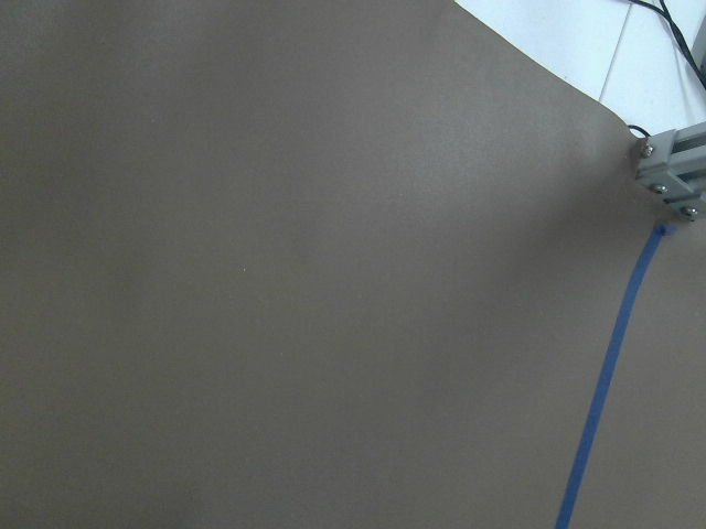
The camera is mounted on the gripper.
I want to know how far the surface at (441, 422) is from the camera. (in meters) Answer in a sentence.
Along the camera's viewing axis, the surface at (441, 422) is 0.283 m out.

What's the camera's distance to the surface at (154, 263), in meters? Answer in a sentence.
The surface at (154, 263) sits 0.235 m from the camera.

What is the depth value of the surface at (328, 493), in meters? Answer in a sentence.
The estimated depth of the surface at (328, 493) from the camera is 0.258 m.

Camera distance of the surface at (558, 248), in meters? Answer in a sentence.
The estimated depth of the surface at (558, 248) from the camera is 0.319 m.

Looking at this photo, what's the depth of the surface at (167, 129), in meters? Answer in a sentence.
From where the picture was taken, the surface at (167, 129) is about 0.240 m away.

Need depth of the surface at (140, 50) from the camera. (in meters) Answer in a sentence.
As far as I can tell, the surface at (140, 50) is 0.238 m from the camera.

